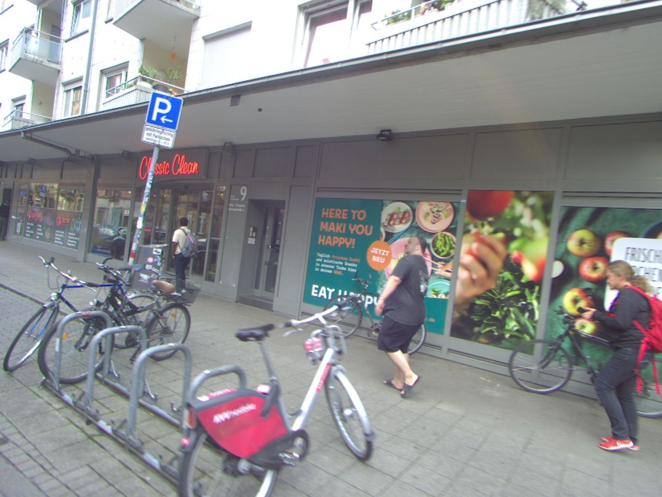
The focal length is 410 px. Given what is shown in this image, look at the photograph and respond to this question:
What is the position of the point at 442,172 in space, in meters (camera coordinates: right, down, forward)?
(1.71, -1.13, 6.38)

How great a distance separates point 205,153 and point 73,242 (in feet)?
23.8

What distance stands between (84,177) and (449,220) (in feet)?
41.1

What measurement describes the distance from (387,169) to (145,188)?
8.05 m

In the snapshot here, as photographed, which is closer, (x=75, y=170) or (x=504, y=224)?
(x=504, y=224)

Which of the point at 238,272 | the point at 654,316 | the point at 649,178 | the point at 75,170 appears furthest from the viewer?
the point at 75,170

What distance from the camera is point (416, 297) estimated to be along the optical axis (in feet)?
14.3

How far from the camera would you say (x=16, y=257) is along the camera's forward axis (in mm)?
12416

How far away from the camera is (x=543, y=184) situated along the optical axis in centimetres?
555

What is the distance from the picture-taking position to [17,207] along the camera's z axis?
16966 mm

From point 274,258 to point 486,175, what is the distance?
18.0 ft

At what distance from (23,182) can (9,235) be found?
7.80ft

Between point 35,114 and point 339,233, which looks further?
point 35,114

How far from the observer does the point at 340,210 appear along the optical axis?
745 cm

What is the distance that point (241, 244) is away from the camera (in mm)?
8891

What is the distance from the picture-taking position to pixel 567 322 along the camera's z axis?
186 inches

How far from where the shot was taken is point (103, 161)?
508 inches

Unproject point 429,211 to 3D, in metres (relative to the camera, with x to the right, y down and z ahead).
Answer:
(1.54, -0.55, 6.45)

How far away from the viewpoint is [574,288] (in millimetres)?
5277

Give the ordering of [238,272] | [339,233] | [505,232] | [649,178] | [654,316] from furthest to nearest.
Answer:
[238,272]
[339,233]
[505,232]
[649,178]
[654,316]

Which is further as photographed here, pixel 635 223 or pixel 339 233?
pixel 339 233

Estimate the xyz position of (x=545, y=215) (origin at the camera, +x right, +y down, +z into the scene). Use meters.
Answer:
(2.85, -0.42, 5.50)

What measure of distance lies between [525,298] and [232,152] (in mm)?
6595
